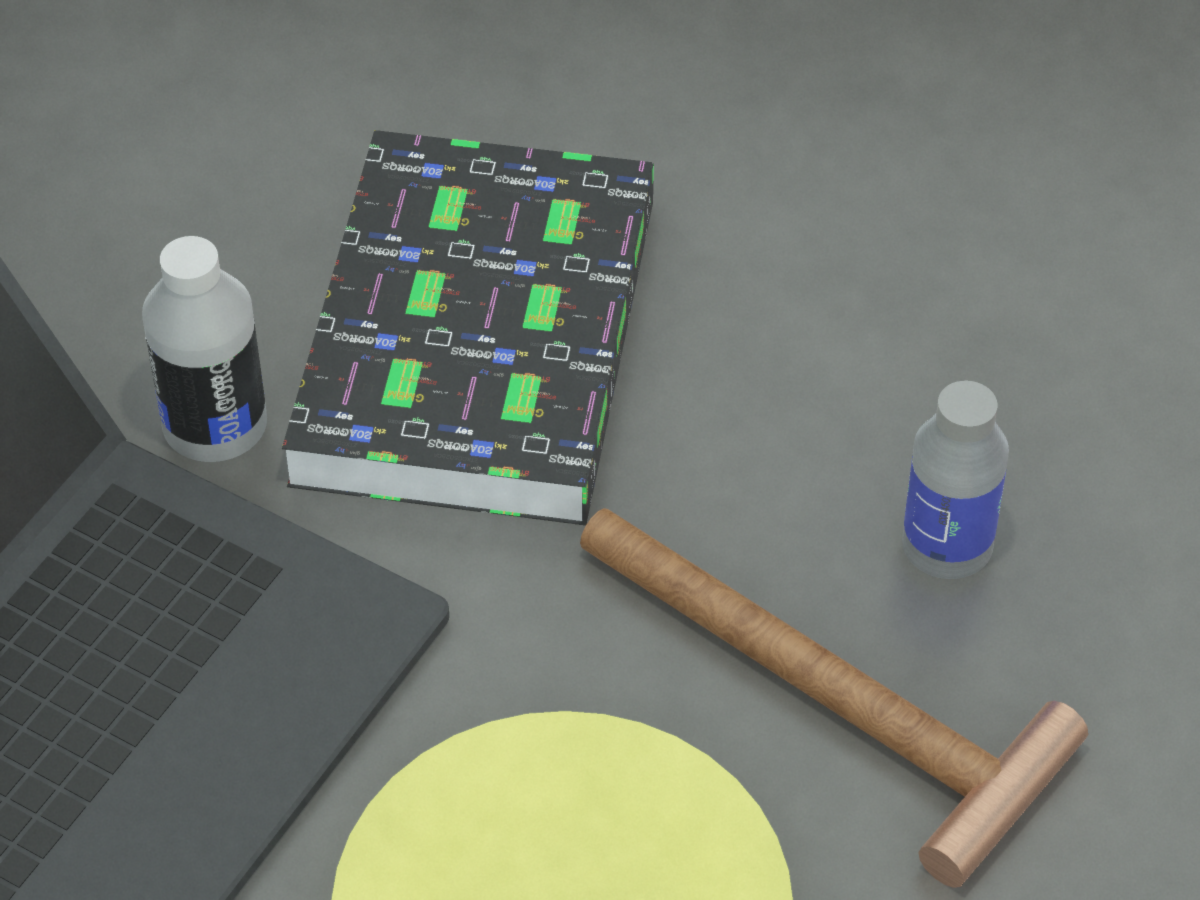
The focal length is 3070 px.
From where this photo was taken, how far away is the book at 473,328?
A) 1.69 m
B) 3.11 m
A
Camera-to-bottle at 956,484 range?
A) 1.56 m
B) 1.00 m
A
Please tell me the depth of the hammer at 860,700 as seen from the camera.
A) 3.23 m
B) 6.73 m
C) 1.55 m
C
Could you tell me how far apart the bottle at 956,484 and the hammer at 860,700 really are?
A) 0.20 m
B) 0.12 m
B
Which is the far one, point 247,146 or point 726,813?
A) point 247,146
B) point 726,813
A
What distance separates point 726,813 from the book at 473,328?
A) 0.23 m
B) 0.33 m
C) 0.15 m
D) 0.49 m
B
